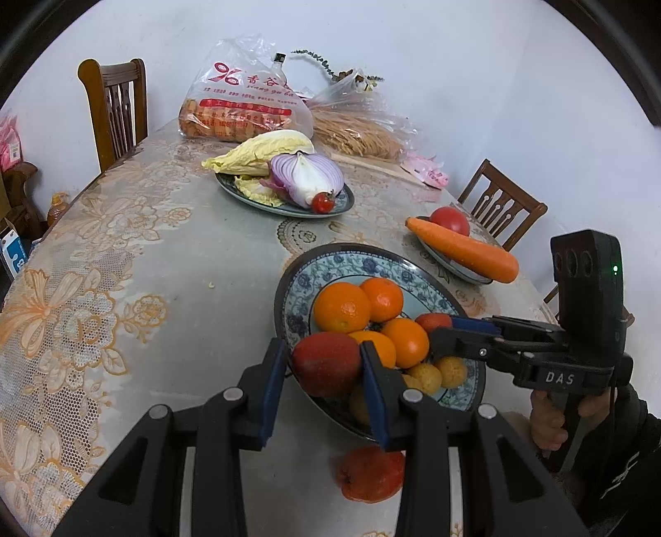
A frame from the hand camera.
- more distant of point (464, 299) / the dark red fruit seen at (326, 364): point (464, 299)
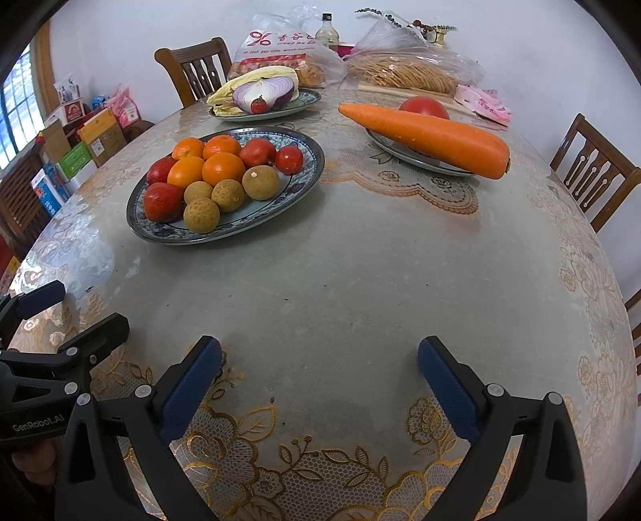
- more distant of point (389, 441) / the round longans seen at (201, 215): the round longans seen at (201, 215)
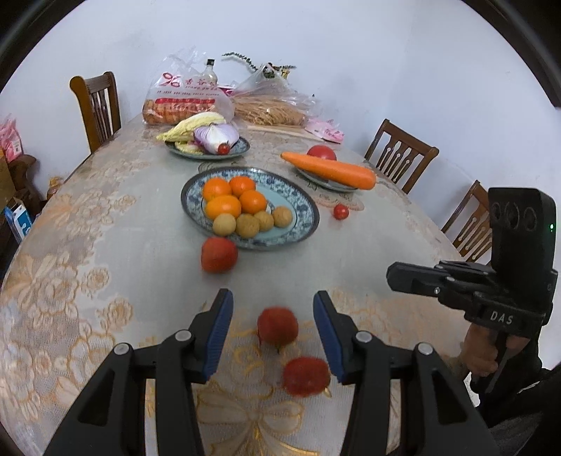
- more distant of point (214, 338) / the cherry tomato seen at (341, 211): the cherry tomato seen at (341, 211)
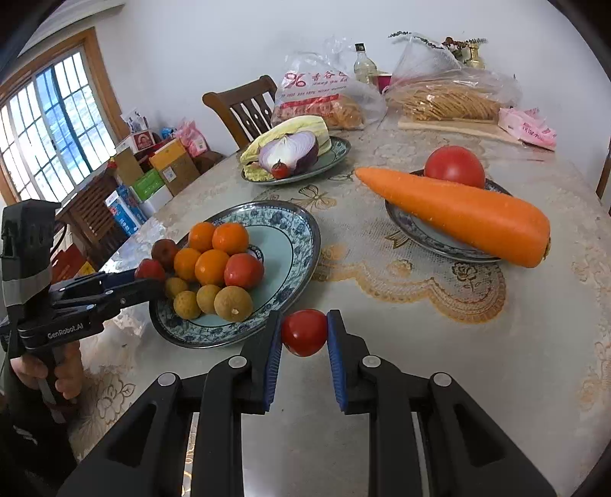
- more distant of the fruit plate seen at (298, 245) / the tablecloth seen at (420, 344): the fruit plate
